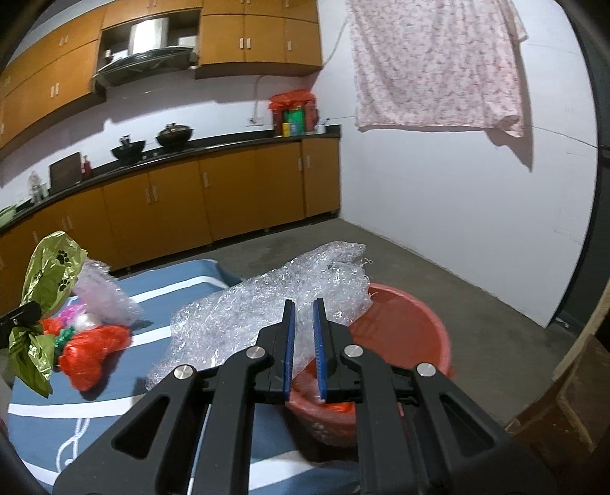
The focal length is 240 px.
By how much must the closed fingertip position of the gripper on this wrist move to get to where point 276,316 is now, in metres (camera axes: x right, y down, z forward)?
(-0.018, 0.004, 0.004)

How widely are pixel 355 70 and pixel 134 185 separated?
1773mm

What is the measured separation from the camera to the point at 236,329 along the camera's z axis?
0.133m

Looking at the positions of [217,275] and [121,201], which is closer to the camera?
[217,275]

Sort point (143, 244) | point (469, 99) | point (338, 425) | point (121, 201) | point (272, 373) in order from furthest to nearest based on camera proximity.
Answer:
1. point (143, 244)
2. point (121, 201)
3. point (469, 99)
4. point (338, 425)
5. point (272, 373)

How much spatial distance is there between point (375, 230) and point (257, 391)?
5.985ft

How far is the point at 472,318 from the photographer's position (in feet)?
2.901

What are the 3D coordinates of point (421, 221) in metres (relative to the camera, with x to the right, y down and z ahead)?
(0.739, -0.173, 1.366)

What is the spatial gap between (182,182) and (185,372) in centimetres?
163.7

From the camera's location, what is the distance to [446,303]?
101.5 centimetres

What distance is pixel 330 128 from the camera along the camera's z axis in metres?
1.874

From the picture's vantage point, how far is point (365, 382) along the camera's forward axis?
0.060 metres

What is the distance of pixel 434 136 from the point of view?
108.3 cm

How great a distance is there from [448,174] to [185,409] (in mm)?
1406

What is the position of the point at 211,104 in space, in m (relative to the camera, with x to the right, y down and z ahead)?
(-0.847, -1.294, 1.702)

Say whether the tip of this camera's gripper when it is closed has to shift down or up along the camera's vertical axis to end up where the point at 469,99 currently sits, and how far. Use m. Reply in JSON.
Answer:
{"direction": "up", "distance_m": 0.783}

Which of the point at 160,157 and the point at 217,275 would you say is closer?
the point at 217,275

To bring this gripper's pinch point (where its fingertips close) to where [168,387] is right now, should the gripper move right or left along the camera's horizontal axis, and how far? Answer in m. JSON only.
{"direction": "left", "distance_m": 0.042}

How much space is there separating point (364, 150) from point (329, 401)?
5.924 feet

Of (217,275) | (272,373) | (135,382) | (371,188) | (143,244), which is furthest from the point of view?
(371,188)

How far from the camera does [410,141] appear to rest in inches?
48.96

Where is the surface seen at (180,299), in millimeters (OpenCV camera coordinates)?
(-234, 97, 391)

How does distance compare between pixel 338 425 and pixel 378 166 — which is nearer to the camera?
pixel 338 425

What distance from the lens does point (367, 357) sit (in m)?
0.072

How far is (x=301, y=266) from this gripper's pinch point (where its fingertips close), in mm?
39

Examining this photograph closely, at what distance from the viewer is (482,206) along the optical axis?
95.1 centimetres

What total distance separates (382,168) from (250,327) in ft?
5.353
